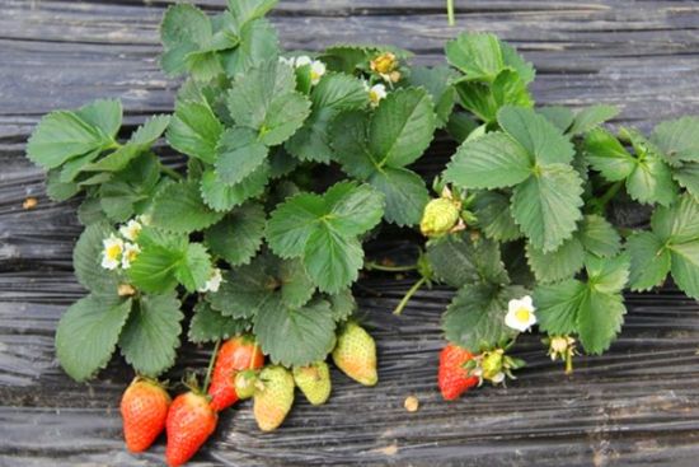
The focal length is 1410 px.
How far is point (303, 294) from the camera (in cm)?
80.1
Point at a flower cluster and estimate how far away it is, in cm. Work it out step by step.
Location: (122, 244)
Opposite edges: (107, 269), (142, 216)
Apparent size = sqrt((142 - 107)^2 + (269 - 216)^2) = 64 px
Physical size: about 3.6 cm
Depth = focal length * physical size / apparent size = 1410 * 3.6 / 64 = 79.3 cm
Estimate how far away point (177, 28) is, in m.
0.878
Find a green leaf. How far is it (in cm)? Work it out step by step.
Location: (325, 232)
Opposite edges: (282, 256), (381, 197)
Apparent size = sqrt((381 - 282)^2 + (256 - 197)^2) = 115 px
Physical size: about 6.3 cm
Depth = focal length * physical size / apparent size = 1410 * 6.3 / 115 = 77.2 cm
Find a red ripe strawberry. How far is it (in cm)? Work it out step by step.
Location: (230, 367)
Opposite edges: (214, 409), (248, 336)
Apparent size = sqrt((248 - 214)^2 + (409 - 336)^2) = 81 px
Physical size: about 4.7 cm
Depth = focal length * physical size / apparent size = 1410 * 4.7 / 81 = 81.8 cm
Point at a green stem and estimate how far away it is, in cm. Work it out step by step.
Location: (211, 367)
Opposite edges: (203, 392), (219, 339)
Apparent size = sqrt((219 - 203)^2 + (392 - 339)^2) = 55 px
Physical size: about 3.2 cm
Depth = focal length * physical size / apparent size = 1410 * 3.2 / 55 = 82.0 cm
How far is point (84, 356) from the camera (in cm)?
81.1
